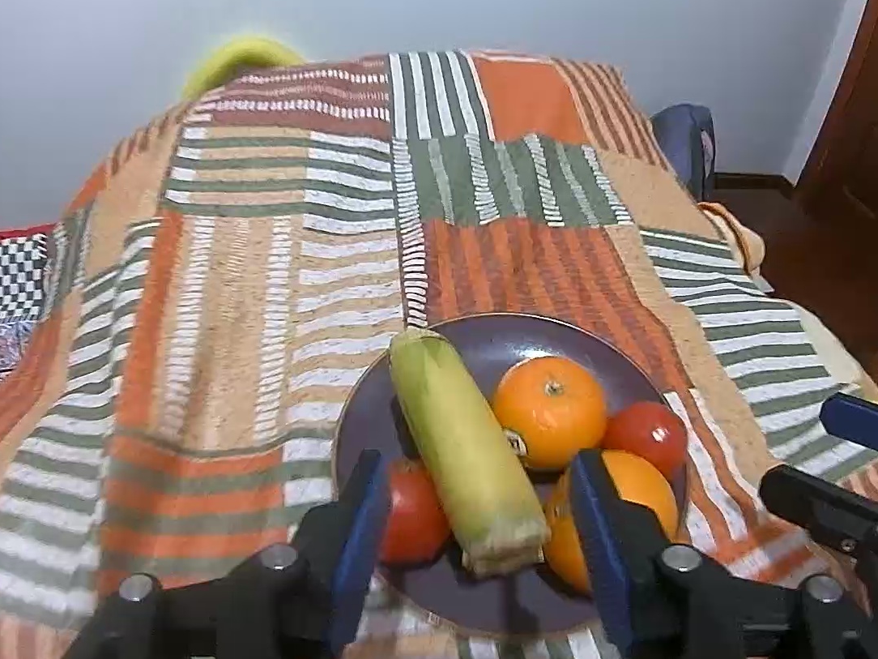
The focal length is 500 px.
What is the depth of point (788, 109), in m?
1.648
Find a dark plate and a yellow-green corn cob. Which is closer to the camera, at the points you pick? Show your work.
Dark plate: at (528, 601), depth ≈ 21.6 cm
Yellow-green corn cob: at (483, 487), depth ≈ 18.8 cm
Depths: 18.8 < 21.6
Closer: yellow-green corn cob
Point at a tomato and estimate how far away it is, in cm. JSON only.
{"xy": [645, 429], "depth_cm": 24.1}
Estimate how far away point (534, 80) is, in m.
0.552
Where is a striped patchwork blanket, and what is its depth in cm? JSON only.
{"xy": [253, 246], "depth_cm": 34.6}
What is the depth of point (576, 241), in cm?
41.8
